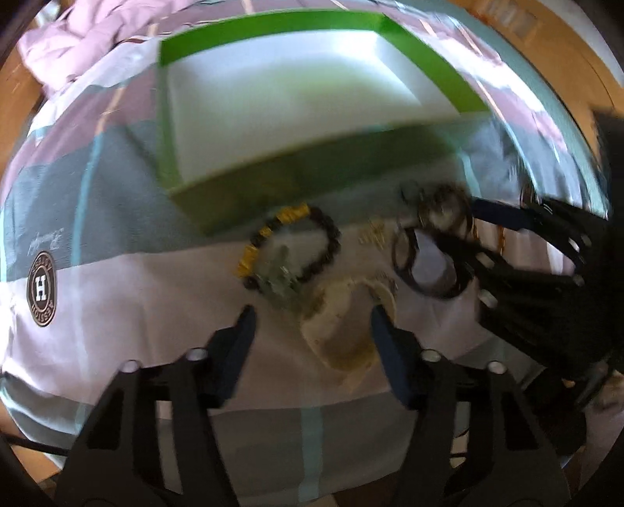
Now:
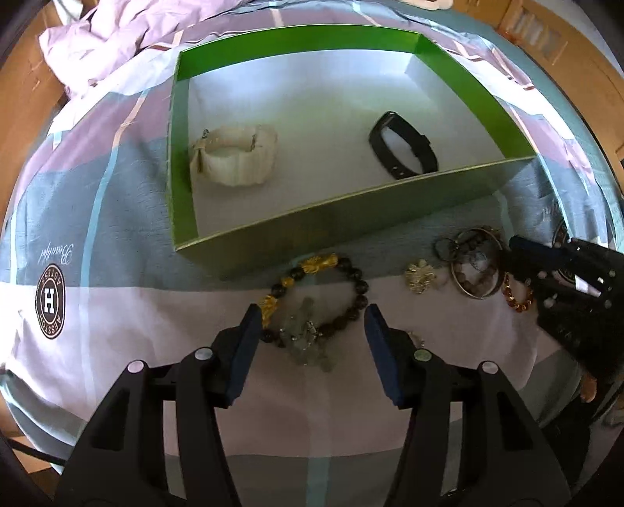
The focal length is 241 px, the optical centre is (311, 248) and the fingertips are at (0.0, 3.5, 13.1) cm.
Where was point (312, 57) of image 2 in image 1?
[283, 39]
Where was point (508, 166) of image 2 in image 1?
[469, 127]
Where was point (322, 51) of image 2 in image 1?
[292, 33]
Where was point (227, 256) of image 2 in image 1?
[212, 206]
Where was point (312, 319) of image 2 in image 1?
[288, 264]
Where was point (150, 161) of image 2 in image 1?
[135, 142]
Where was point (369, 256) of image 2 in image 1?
[339, 206]
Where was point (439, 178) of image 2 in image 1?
[399, 133]
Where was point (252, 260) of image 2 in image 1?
[232, 214]
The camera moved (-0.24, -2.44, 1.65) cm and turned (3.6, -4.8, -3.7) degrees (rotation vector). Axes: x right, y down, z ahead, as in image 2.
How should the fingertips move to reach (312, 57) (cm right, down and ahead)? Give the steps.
In image 1: (283, 39)
Lens distortion: too large to triangulate
Estimated depth ≈ 20.1 cm
Right of the camera ≈ 0.1 cm
Down from the camera ≈ -20.9 cm
From the fingertips = (right, down, depth) − fingertips = (0.1, -20.9, 20.1) − (0.0, 3.5, 13.1) = (0.1, -24.4, 7.0) cm
Would closing now pinch that exact spot? no
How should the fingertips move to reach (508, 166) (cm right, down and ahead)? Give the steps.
In image 1: (469, 127)
Lens distortion: too large to triangulate
Estimated depth ≈ 13.0 cm
Right of the camera ≈ 15.1 cm
Down from the camera ≈ -6.3 cm
From the fingertips = (right, down, depth) − fingertips = (15.1, -6.3, 13.0) − (0.0, 3.5, 13.1) = (15.1, -9.8, -0.1) cm
Would closing now pinch that exact spot? no
